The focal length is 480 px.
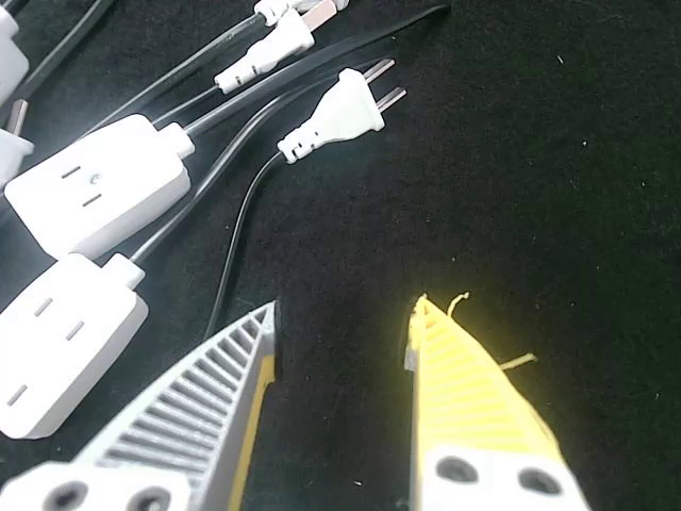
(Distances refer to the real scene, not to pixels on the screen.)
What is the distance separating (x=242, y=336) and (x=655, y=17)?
0.816ft

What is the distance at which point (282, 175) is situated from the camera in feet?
0.600

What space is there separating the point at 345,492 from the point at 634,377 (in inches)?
4.31

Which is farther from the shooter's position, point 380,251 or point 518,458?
point 380,251

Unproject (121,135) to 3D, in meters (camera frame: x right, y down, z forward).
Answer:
(-0.068, -0.037, 0.161)

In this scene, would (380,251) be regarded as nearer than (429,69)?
Yes

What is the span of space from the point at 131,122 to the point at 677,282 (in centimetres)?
20.8

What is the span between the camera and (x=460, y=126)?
19.8cm

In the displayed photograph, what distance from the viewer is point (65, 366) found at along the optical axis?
0.140m

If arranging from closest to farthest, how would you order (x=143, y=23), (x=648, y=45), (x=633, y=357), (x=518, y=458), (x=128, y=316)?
(x=518, y=458) < (x=128, y=316) < (x=633, y=357) < (x=143, y=23) < (x=648, y=45)

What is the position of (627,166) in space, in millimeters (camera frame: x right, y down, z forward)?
(123, -34, 199)

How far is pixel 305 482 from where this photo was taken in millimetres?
152

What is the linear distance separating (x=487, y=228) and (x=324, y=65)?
0.090 m

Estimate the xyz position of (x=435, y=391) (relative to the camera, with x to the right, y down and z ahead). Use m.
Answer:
(0.022, 0.029, 0.099)

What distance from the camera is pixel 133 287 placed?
0.526 ft

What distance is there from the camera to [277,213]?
178mm

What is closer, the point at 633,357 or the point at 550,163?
the point at 633,357

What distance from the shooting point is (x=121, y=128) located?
16.2cm

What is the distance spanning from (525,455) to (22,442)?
14.5cm

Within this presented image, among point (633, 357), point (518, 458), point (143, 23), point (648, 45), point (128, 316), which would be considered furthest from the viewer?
point (648, 45)

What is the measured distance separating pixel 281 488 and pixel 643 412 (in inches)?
4.97

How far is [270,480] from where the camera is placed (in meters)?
0.152

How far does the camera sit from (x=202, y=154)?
0.180 metres
